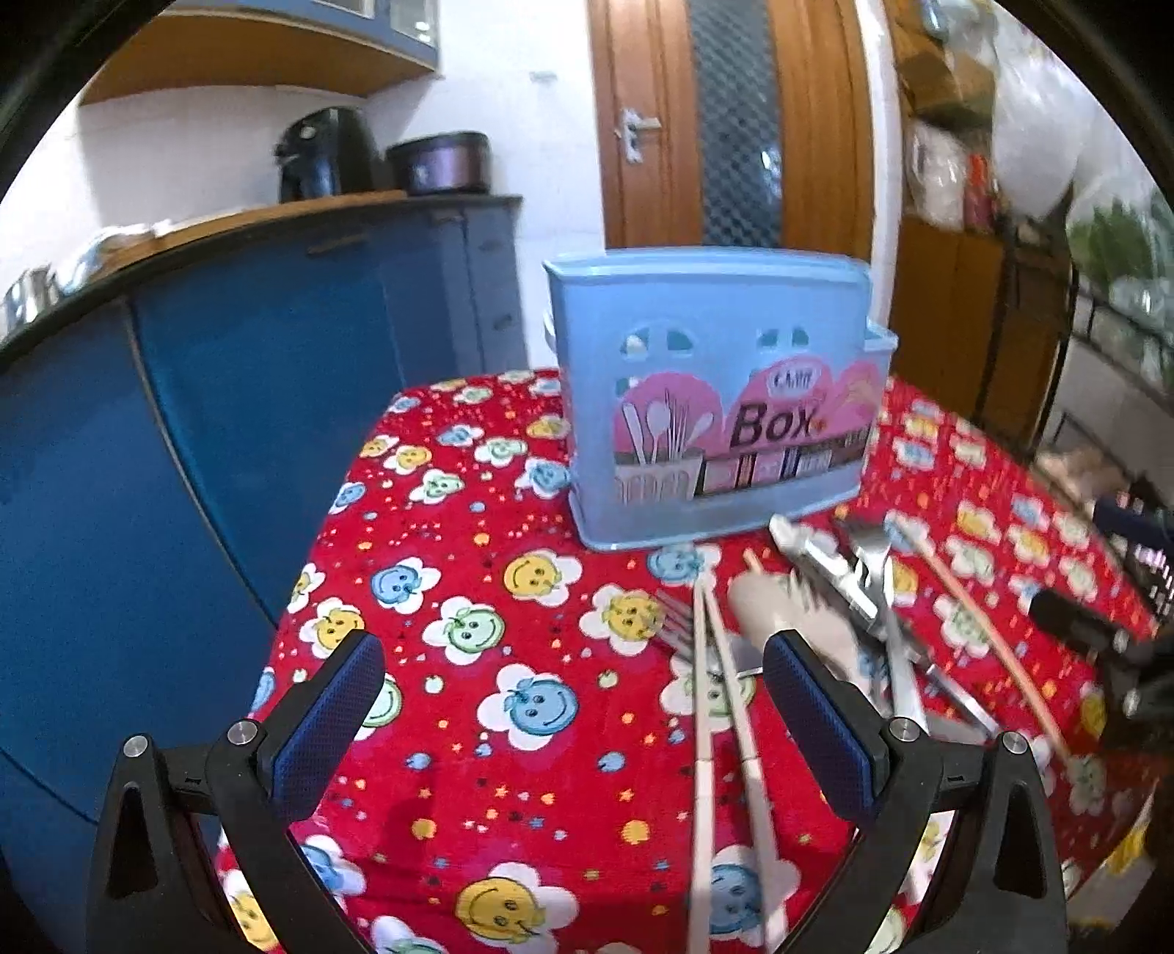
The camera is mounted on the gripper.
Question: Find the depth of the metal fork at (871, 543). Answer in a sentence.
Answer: The range from the camera to the metal fork at (871, 543) is 19.9 centimetres.

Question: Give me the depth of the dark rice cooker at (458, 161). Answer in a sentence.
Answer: Seen from the camera, the dark rice cooker at (458, 161) lies at a depth of 92.7 centimetres.

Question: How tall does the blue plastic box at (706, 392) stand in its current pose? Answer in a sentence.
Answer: The blue plastic box at (706, 392) rises 14.0 centimetres from the tabletop.

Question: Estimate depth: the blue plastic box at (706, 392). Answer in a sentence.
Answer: Relative to the camera, the blue plastic box at (706, 392) sits at a depth of 18.8 centimetres.

